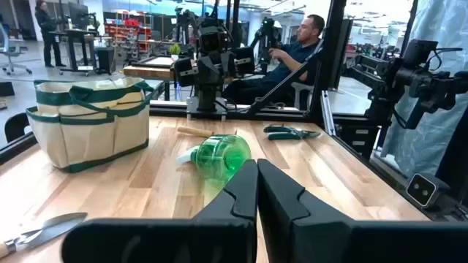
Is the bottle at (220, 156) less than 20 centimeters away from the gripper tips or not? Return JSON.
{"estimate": false}

